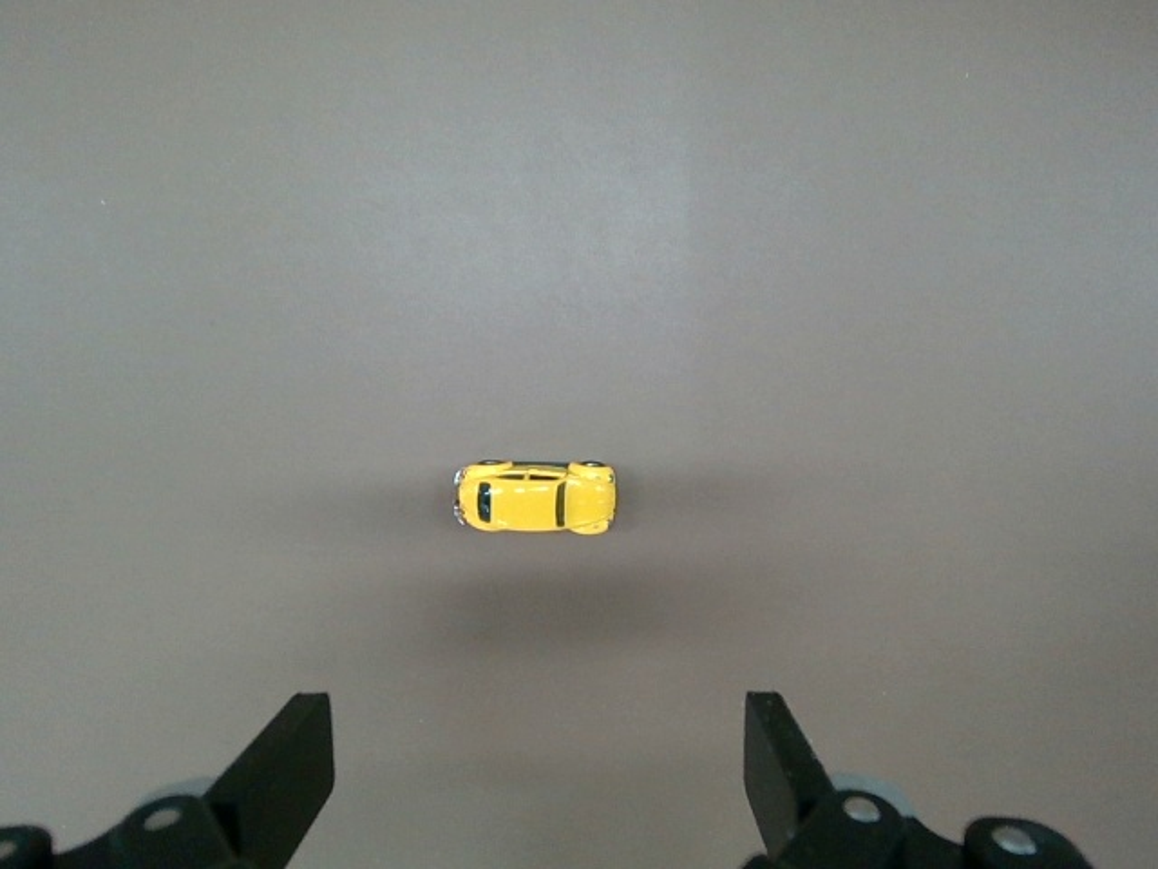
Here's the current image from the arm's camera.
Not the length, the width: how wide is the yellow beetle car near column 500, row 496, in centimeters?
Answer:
Somewhere near 4.7 cm.
